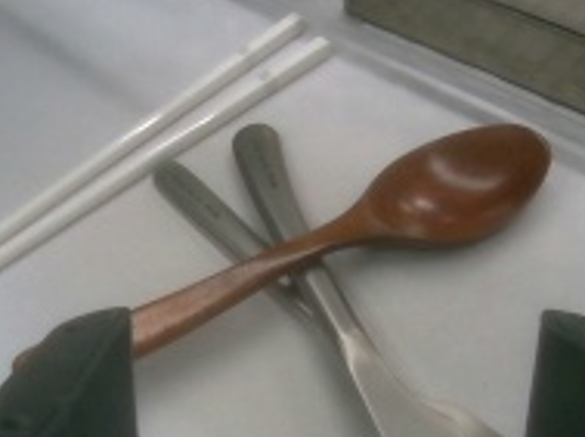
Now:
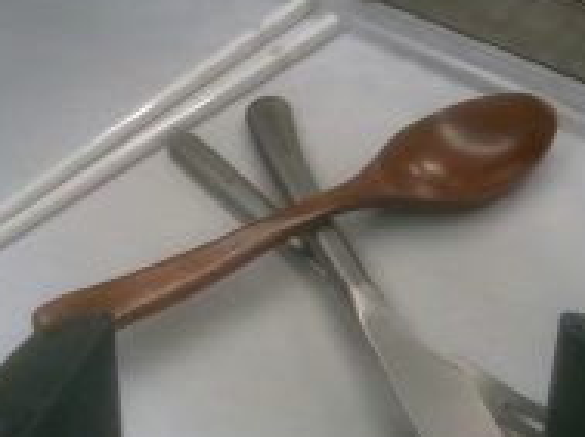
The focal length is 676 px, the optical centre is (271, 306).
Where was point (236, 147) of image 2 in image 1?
[223, 178]
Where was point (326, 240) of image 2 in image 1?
[315, 280]
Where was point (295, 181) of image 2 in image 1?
[283, 216]
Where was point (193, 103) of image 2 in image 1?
[178, 131]
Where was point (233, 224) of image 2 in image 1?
[221, 263]
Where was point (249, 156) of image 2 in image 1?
[236, 188]
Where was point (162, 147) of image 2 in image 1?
[148, 176]
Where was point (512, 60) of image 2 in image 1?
[504, 86]
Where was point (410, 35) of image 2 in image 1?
[400, 59]
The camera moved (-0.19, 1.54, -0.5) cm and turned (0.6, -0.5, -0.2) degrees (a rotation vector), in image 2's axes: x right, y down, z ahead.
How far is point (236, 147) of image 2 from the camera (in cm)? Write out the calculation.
Match in image 1: (223, 178)
Lens distortion: small
Without the rotation = (223, 178) rotated by (-0.6, 0.5, 0.2) degrees = (229, 185)
Disparity in y = 185 − 147 = 38 px
Pixels from centre = 185 − 306 = -121 px
Depth = (focal length × move down − pixels from centre × move ahead) / disparity = (676 × 1.54 − (-121) × (-0.5)) / 38 = (1041.04 − 60.5) / 38 = 980.54 / 38 = 25.8 cm
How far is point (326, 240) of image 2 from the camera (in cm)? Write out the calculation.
Match in image 1: (315, 280)
Lens distortion: small
Without the rotation = (315, 280) rotated by (-0.6, 0.5, 0.2) degrees = (321, 287)
Disparity in y = 287 − 240 = 47 px
Pixels from centre = 287 − 306 = -19 px
Depth = (focal length × move down − pixels from centre × move ahead) / disparity = (676 × 1.54 − (-19) × (-0.5)) / 47 = (1041.04 − 9.5) / 47 = 1031.54 / 47 = 21.9 cm
